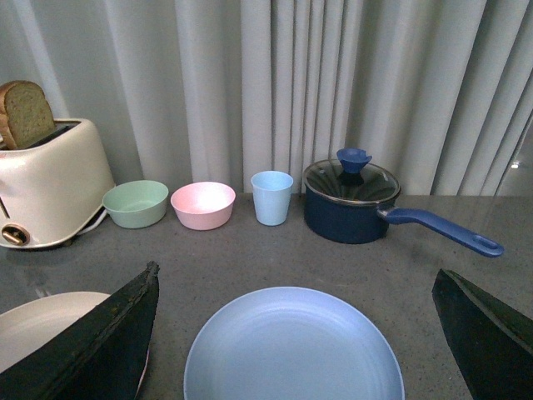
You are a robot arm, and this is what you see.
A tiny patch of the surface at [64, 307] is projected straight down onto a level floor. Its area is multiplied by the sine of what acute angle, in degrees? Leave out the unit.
52

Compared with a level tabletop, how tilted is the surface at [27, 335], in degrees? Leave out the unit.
8

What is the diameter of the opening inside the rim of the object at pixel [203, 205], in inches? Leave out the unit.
4.2

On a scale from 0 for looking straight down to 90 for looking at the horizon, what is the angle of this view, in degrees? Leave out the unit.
60

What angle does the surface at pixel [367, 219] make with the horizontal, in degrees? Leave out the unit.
86

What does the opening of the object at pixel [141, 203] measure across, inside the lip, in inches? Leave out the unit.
4.4

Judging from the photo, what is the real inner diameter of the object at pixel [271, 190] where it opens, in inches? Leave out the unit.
2.6

